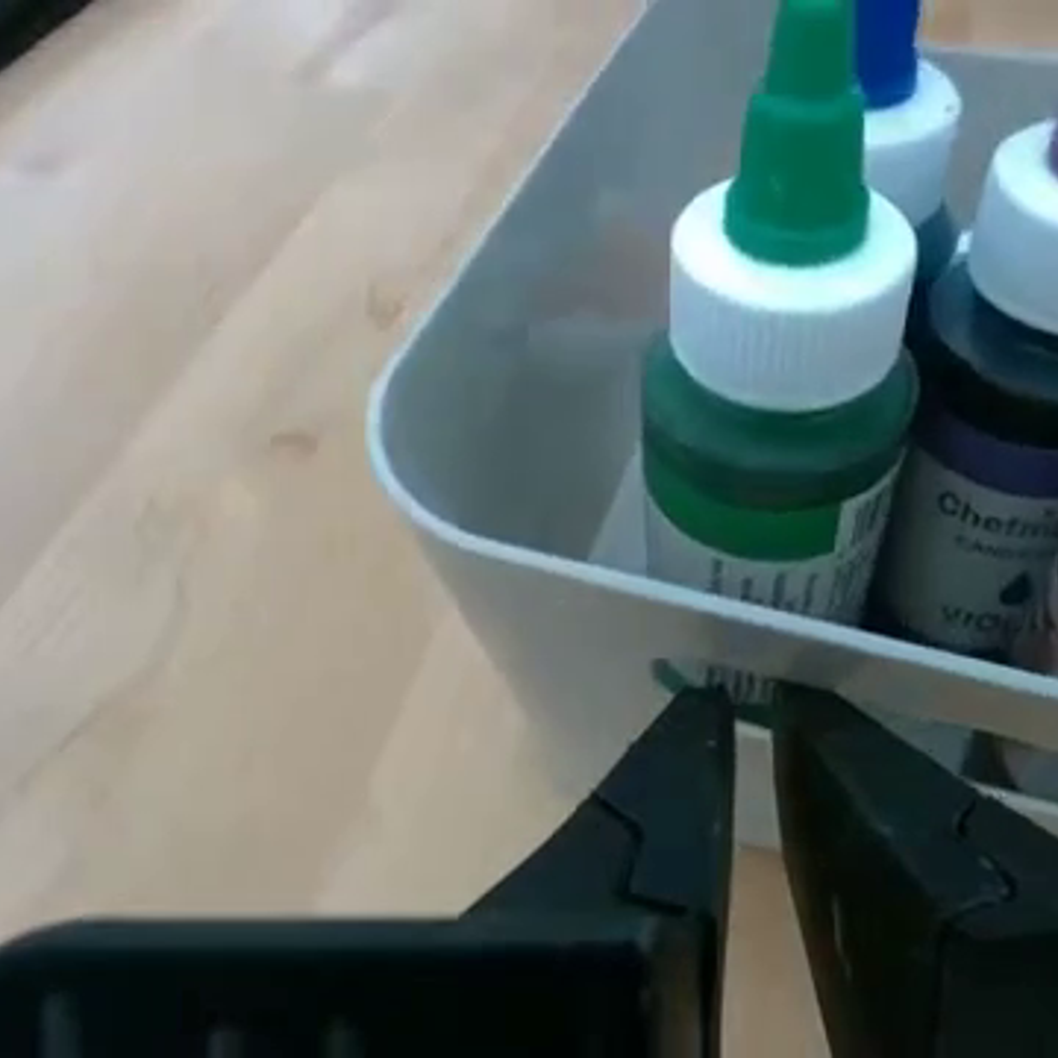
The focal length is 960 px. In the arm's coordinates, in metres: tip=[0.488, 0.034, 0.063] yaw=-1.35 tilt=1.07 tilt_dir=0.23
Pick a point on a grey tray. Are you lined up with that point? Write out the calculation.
Grey tray: pixel (586, 636)
Spot straight below the gripper: (742, 706)
Gap right in the image ≈ -0.017 m
Gap up in the image ≈ 0.005 m
Image right, in the arm's axes = (cos(yaw), sin(yaw)) = (cos(-1.35), sin(-1.35)) = (0.219, -0.976)
Image up, in the arm's axes = (-sin(yaw), cos(yaw)) = (0.976, 0.219)
Move = gap right × image right + gap up × image up = -0.017 × (0.219, -0.976) + 0.005 × (0.976, 0.219) = (0.001, 0.018) m
Target = tip + move = (0.488, 0.034) + (0.001, 0.018) = (0.489, 0.052) m
Length of the move = √(0.001² + 0.018²) = 0.018 m
Lined up (within 0.02 m)? 0.018 < 0.02, so yes
